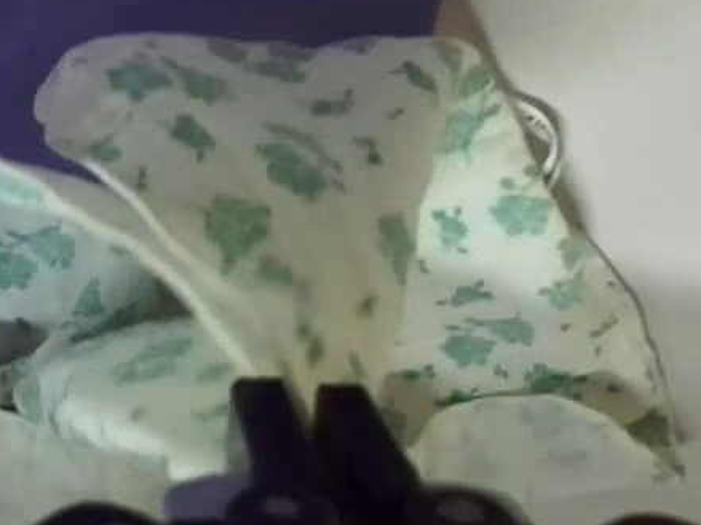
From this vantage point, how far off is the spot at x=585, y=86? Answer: Close to 13.0in.
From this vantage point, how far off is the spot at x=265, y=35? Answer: Close to 12.1in.
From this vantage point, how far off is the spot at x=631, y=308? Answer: Close to 14.3in.
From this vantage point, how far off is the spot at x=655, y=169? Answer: Close to 13.7in.
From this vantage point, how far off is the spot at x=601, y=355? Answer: Close to 14.1in.
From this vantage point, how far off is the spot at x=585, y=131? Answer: Close to 13.3in.
